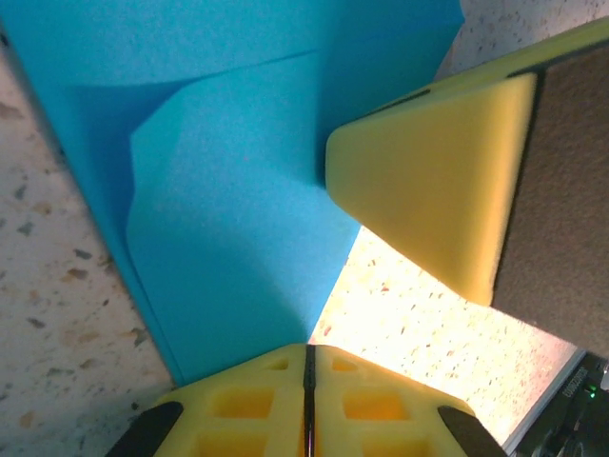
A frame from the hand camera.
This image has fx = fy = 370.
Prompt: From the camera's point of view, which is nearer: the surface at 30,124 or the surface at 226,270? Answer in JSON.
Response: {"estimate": "surface at 30,124"}

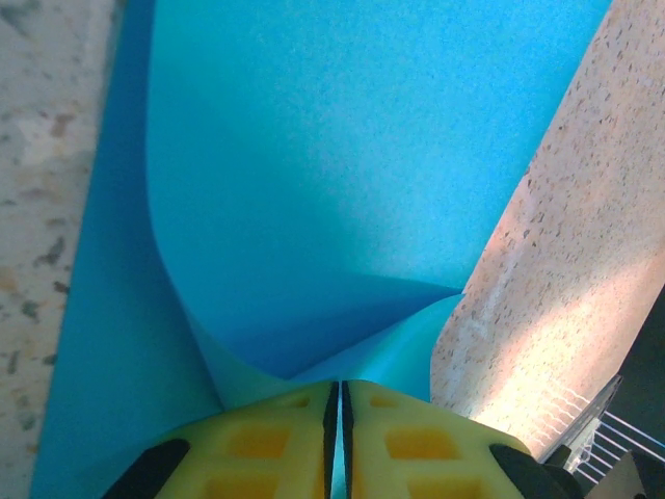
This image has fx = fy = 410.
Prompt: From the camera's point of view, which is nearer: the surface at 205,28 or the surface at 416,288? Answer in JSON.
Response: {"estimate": "surface at 205,28"}

